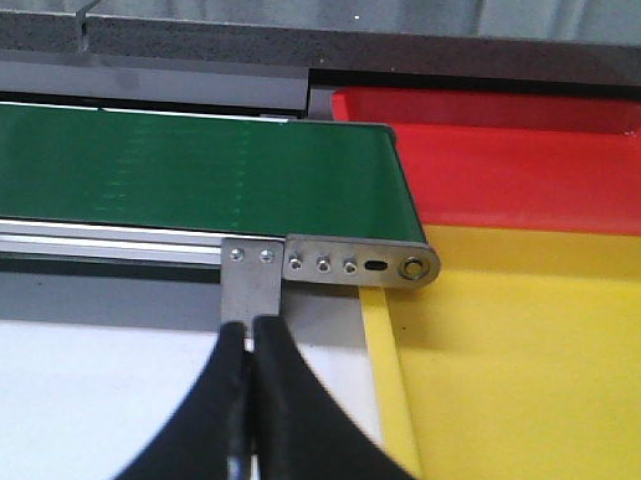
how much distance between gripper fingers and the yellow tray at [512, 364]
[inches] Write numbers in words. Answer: eleven inches
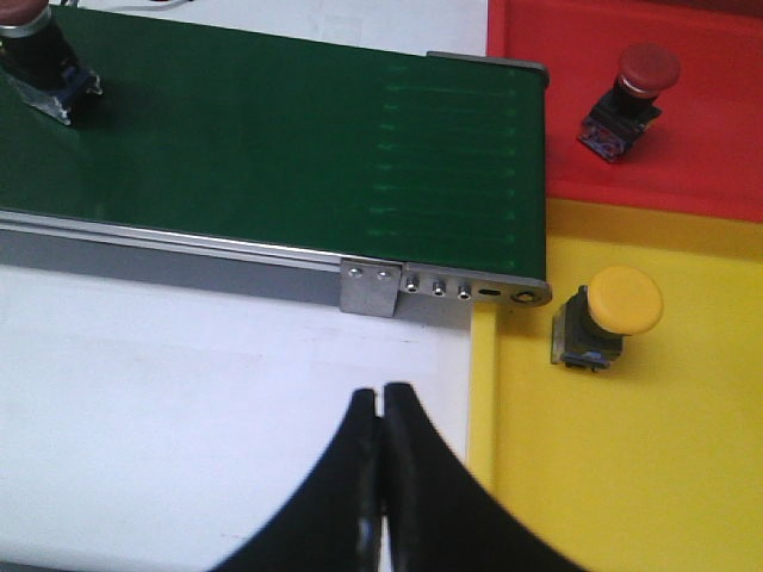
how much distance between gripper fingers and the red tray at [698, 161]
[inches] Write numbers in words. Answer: sixteen inches
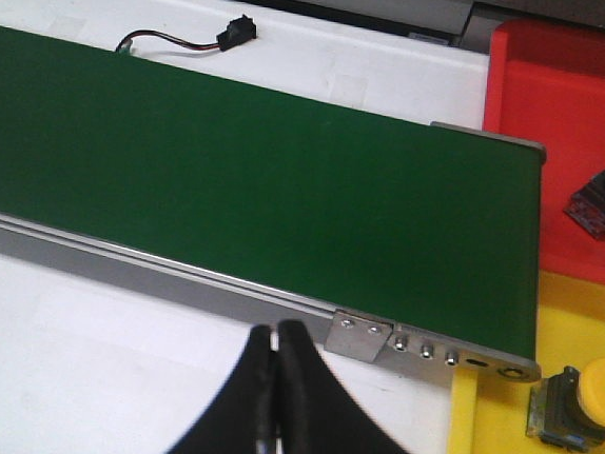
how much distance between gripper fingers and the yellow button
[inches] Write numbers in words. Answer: nine inches
